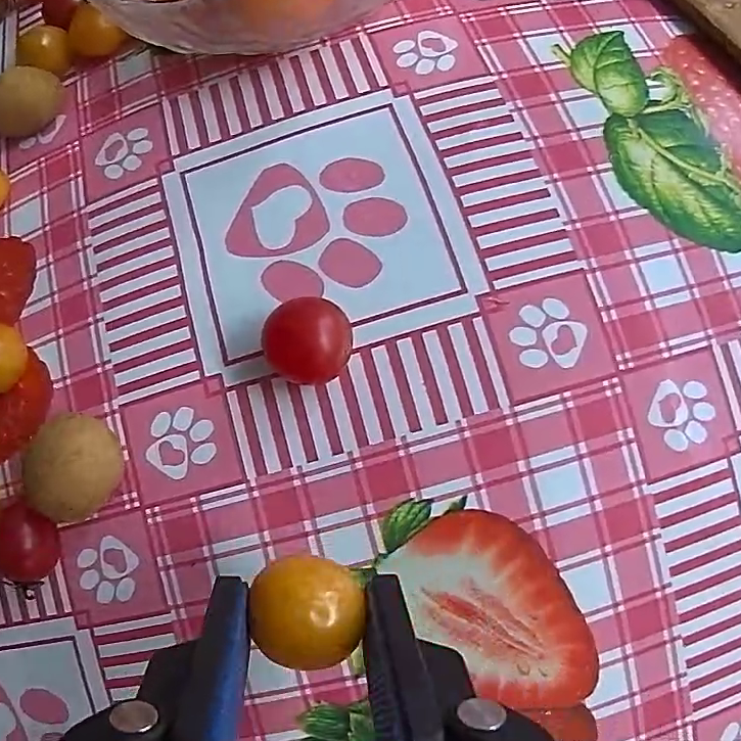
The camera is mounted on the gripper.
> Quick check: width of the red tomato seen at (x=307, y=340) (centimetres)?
2 centimetres
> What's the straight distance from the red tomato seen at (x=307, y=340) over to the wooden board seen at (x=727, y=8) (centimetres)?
19 centimetres
